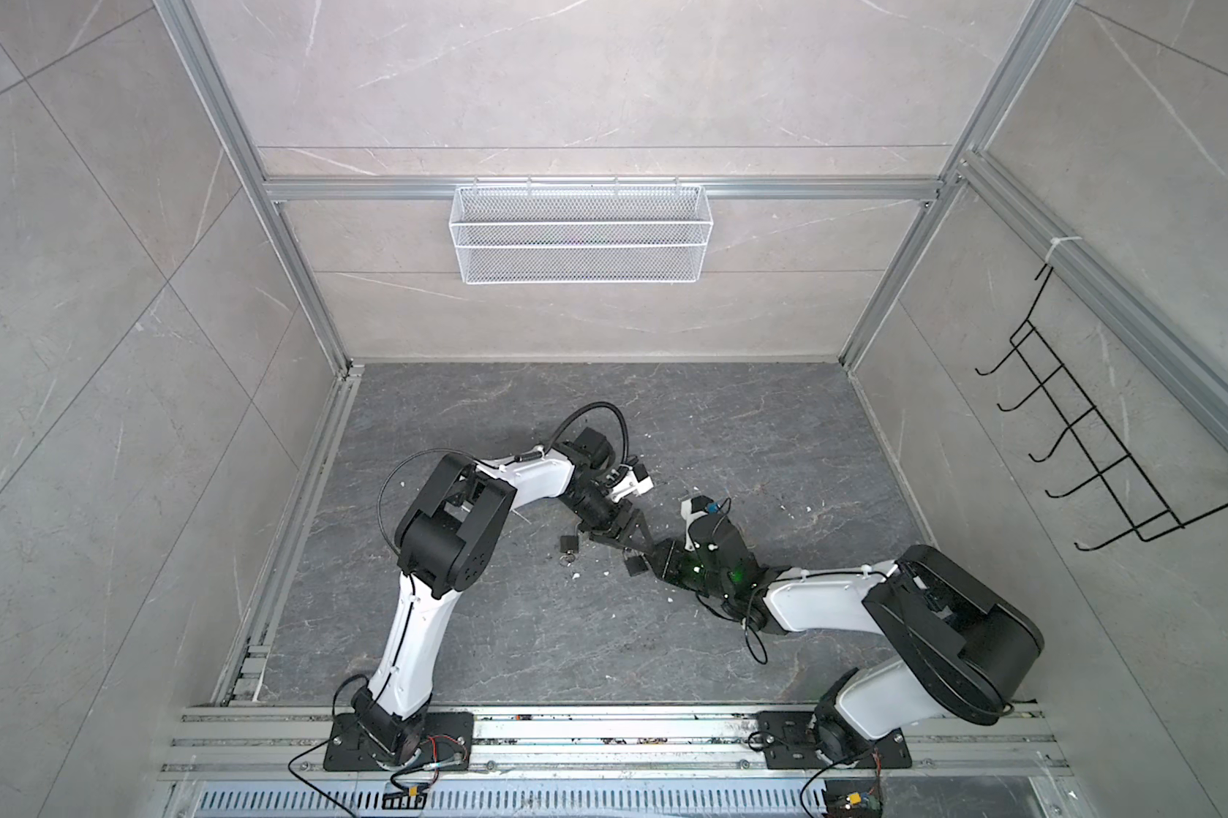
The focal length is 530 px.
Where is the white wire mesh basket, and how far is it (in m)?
(497, 240), 0.903 m
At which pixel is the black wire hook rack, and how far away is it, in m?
(1148, 516), 0.594 m
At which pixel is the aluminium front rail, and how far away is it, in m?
(526, 762), 0.742 m
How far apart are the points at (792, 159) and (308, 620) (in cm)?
111.5
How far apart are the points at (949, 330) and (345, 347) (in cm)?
124.2
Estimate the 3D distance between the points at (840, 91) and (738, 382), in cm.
57.4
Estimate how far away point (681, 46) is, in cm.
77.9
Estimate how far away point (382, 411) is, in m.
1.146
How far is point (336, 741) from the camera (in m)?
0.744
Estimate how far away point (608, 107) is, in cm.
84.5
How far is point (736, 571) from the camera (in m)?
0.719
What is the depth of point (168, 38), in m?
0.743
